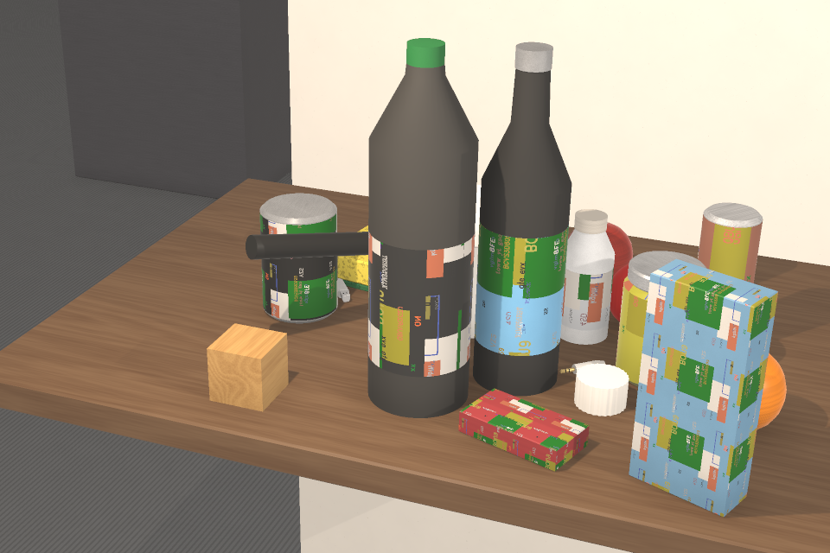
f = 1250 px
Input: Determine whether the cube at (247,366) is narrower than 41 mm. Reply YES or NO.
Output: NO
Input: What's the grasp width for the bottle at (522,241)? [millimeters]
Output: 74
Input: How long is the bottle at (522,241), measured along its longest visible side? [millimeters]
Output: 306
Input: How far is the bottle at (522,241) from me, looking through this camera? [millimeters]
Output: 1030
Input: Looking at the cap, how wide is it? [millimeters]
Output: 44
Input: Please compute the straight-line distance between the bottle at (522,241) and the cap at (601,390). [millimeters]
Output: 144
